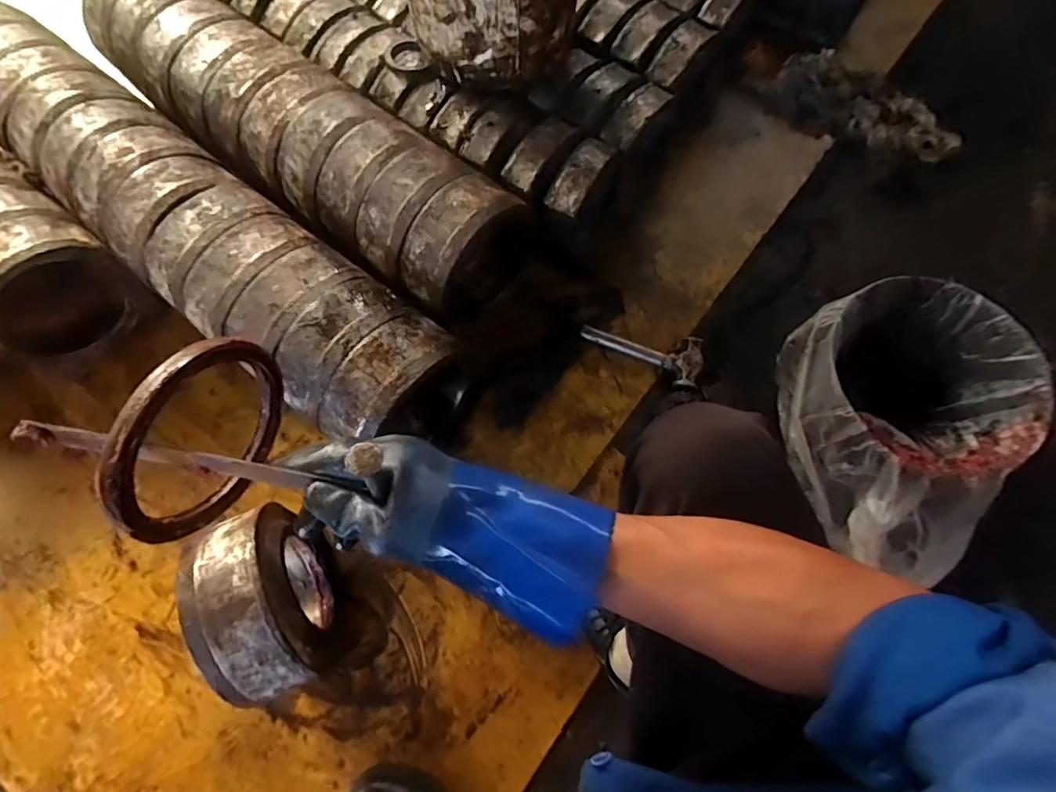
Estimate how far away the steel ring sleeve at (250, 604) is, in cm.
70.5
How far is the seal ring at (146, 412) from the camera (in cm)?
40.3
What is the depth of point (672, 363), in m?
0.93
